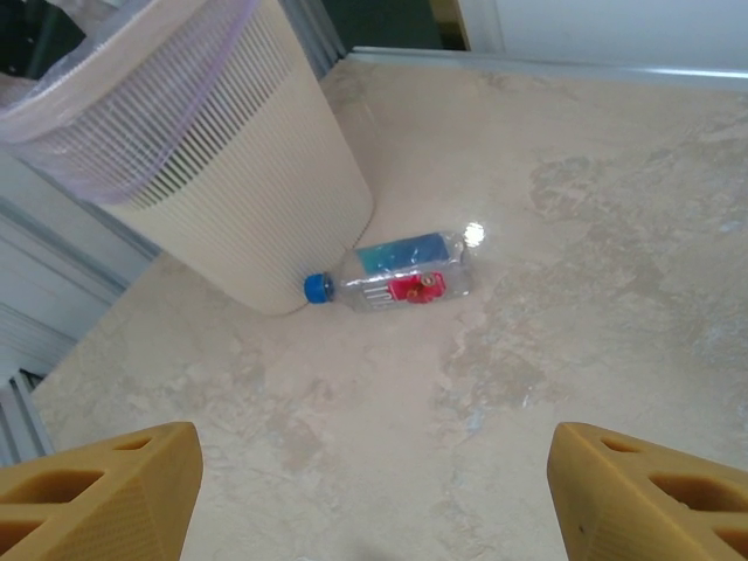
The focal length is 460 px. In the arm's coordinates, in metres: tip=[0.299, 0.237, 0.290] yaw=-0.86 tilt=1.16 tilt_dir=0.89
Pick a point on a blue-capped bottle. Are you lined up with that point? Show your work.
Blue-capped bottle: pixel (397, 275)
Where the gripper would land if lowered vertically: below the image
Gap right in the image ≈ -0.072 m
Gap up in the image ≈ 0.230 m
Image right, in the arm's axes = (cos(yaw), sin(yaw)) = (cos(-0.86), sin(-0.86)) = (0.652, -0.758)
Image up, in the arm's axes = (-sin(yaw), cos(yaw)) = (0.758, 0.652)
Move = gap right × image right + gap up × image up = -0.072 × (0.652, -0.758) + 0.230 × (0.758, 0.652) = (0.127, 0.205) m
Target = tip + move = (0.299, 0.237) + (0.127, 0.205) = (0.426, 0.442) m
Length of the move = √(0.127² + 0.205²) = 0.241 m
Lined up (within 0.02 m)? 0.241 ≥ 0.02, so no
